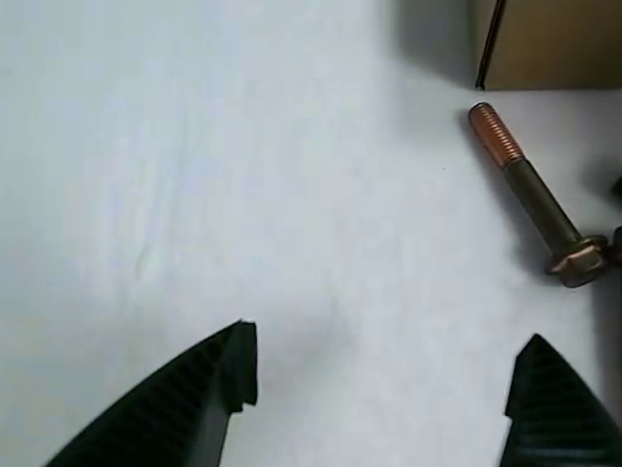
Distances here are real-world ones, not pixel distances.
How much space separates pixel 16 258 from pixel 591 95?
231 millimetres

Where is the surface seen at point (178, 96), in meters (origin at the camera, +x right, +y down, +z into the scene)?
(-0.058, -0.060, 0.244)

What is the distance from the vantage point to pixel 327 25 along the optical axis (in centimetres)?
25.3

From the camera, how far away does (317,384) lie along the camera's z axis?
0.602 feet

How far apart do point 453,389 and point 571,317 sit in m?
0.045

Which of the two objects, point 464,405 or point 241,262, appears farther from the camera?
point 241,262

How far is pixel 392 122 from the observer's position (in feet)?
0.744

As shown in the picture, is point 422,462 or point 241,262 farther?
point 241,262

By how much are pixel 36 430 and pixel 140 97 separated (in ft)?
0.466

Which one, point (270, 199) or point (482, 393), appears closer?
point (482, 393)

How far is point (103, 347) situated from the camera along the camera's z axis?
7.73 inches

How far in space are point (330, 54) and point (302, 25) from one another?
22 mm

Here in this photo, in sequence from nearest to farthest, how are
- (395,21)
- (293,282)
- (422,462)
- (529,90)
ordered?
(422,462) < (293,282) < (529,90) < (395,21)

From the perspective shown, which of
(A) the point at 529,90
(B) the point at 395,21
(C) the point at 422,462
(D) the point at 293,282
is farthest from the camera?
(B) the point at 395,21

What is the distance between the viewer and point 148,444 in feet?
0.297

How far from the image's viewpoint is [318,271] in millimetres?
201

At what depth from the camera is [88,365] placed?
19.4cm

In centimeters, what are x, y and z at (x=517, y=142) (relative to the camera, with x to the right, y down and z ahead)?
(7.7, -3.4, 21.6)

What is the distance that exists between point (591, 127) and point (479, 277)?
0.244 ft

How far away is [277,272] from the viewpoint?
0.664 feet

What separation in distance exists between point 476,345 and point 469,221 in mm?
45

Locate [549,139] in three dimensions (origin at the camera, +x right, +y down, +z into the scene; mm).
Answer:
(88, -35, 215)

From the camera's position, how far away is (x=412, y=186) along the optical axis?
213mm
